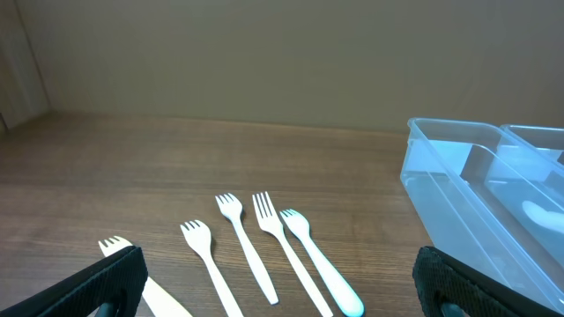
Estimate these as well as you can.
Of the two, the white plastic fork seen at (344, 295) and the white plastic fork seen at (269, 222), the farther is the white plastic fork seen at (269, 222).
